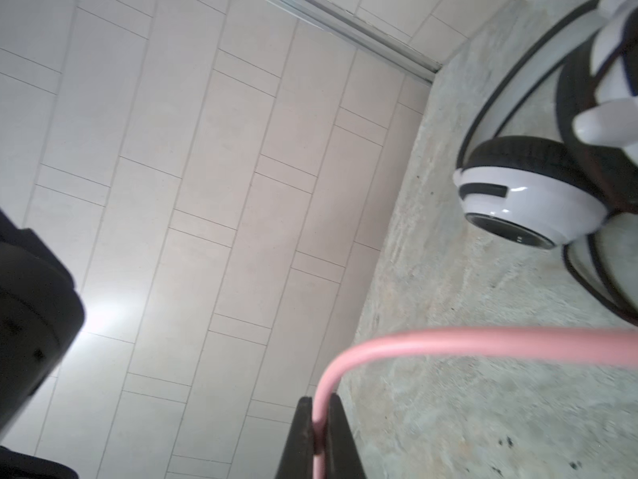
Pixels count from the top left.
Which sits further from the lens, point <199, 356> or point <483, 196>?
point <199, 356>

Figure out whether point <632, 453> or point <113, 178> is nearer the camera.
point <632, 453>

Give the depth of point <120, 189> relative to the camera. A rough figure will do.
roughly 54 cm

In terms of distance from the camera, does point <347, 189> exceed point <537, 310>? Answer yes or no.
yes

What is the direct line distance between point <120, 189> and point <199, 356>? A rough figure will do.
roughly 36 cm

How far is point <113, 178> to point <537, 310>? A rough figure will do.
roughly 69 cm

